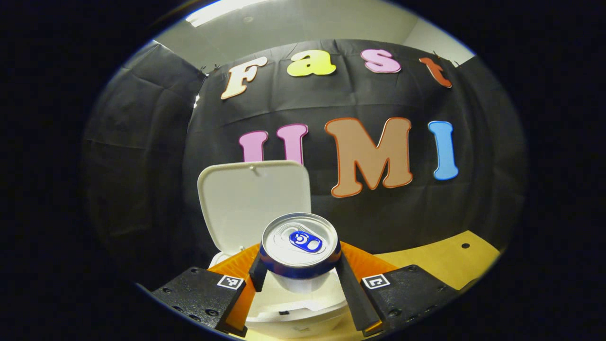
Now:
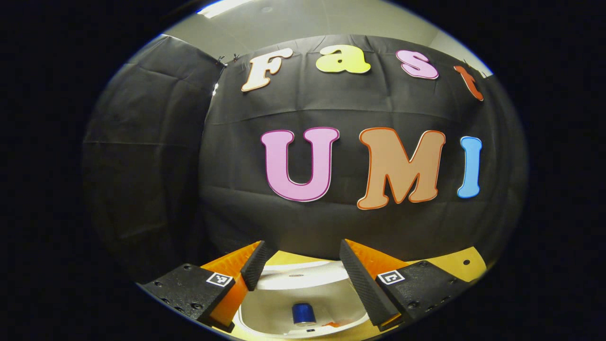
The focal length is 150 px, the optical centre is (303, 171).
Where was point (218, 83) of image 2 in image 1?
[199, 92]
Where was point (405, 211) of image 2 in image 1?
[382, 198]
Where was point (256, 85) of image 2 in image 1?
[234, 92]
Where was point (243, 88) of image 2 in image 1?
[222, 96]
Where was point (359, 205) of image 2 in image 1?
[333, 193]
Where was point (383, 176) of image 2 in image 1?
[352, 163]
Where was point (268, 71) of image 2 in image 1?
[245, 79]
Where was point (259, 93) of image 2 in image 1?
[237, 100]
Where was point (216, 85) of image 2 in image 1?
[197, 95]
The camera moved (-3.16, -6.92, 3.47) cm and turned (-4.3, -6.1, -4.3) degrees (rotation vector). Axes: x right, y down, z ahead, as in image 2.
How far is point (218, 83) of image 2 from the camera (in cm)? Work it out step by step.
Match in image 1: (199, 92)
Lens distortion: too large to triangulate
Depth ≈ 68.1 cm
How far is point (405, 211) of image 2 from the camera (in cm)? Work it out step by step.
Match in image 1: (382, 198)
Lens distortion: too large to triangulate
Depth ≈ 42.4 cm
